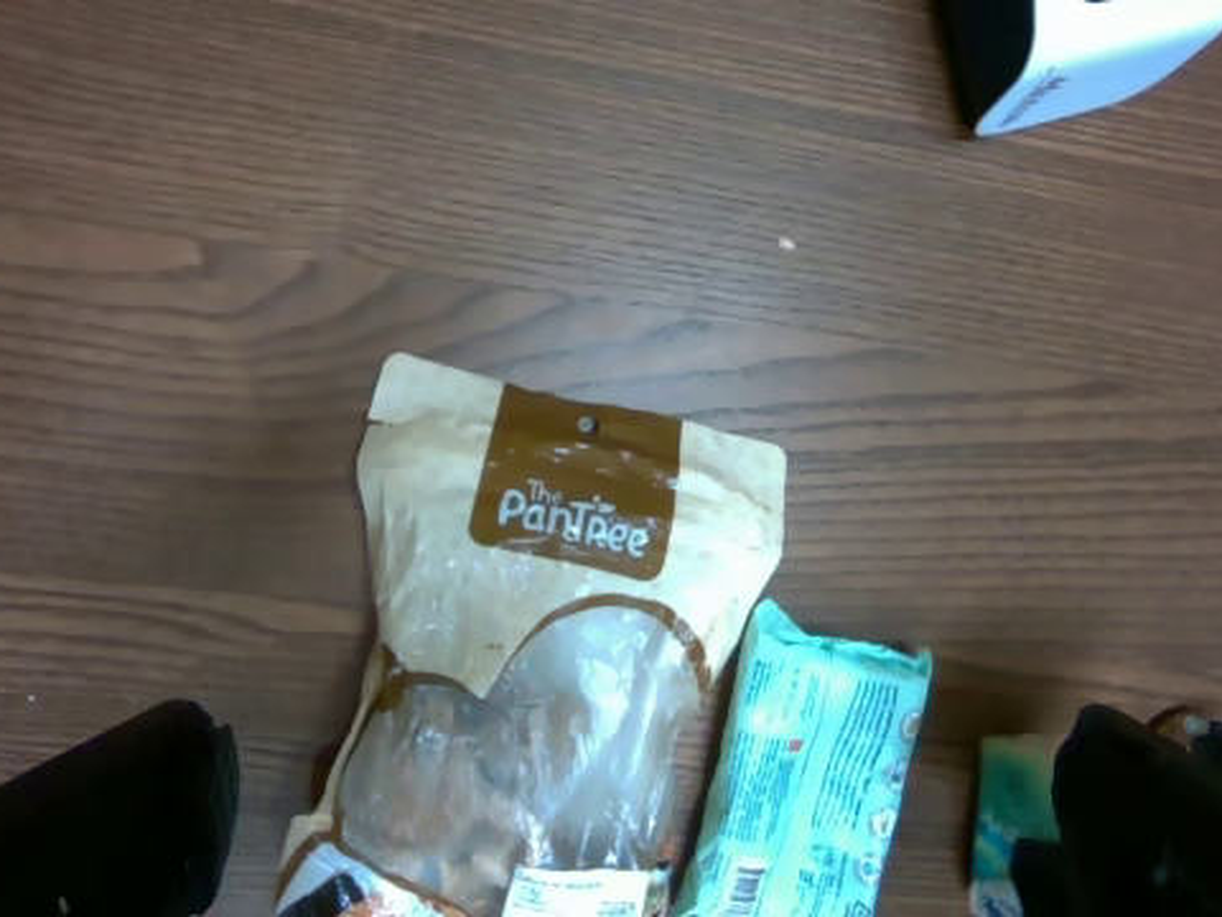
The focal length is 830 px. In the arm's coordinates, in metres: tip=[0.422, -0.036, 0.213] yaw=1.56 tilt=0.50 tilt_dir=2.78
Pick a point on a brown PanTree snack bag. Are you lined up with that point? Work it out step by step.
Brown PanTree snack bag: pixel (579, 520)
Spot straight below the gripper: (513, 565)
Offset right in the picture ≈ 0.023 m
Offset up in the picture ≈ 0.015 m
Picture right, in the arm's axes = (cos(yaw), sin(yaw)) = (cos(1.56), sin(1.56)) = (0.011, 1.000)
Picture up, in the arm's axes = (-sin(yaw), cos(yaw)) = (-1.000, 0.011)
Move = offset right × picture right + offset up × picture up = 0.023 × (0.011, 1.000) + 0.015 × (-1.000, 0.011) = (-0.015, 0.023) m
Target = tip + move = (0.422, -0.036) + (-0.015, 0.023) = (0.407, -0.013) m
Length of the move = √((-0.015)² + 0.023²) = 0.027 m
Lined up (within 0.02 m)? 0.027 ≥ 0.02, so no
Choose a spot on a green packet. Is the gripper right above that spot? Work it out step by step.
Green packet: pixel (805, 793)
Spot straight below the gripper: (513, 565)
Offset right in the picture ≈ 0.110 m
Offset up in the picture ≈ -0.088 m
Picture right, in the arm's axes = (cos(yaw), sin(yaw)) = (cos(1.56), sin(1.56)) = (0.011, 1.000)
Picture up, in the arm's axes = (-sin(yaw), cos(yaw)) = (-1.000, 0.011)
Move = offset right × picture right + offset up × picture up = 0.110 × (0.011, 1.000) + (-0.088) × (-1.000, 0.011) = (0.089, 0.109) m
Target = tip + move = (0.422, -0.036) + (0.089, 0.109) = (0.511, 0.073) m
Length of the move = √(0.089² + 0.109²) = 0.141 m
Lined up (within 0.02 m)? 0.141 ≥ 0.02, so no
